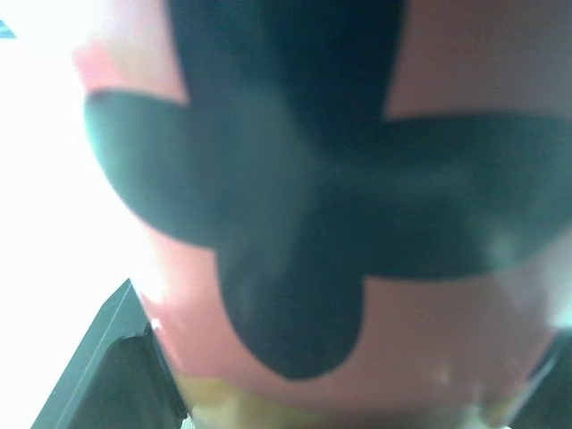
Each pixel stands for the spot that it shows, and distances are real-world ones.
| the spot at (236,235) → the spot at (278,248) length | 8 mm. |
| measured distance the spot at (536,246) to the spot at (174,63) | 70 mm. |
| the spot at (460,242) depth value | 61 mm. |
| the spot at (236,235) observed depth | 64 mm. |
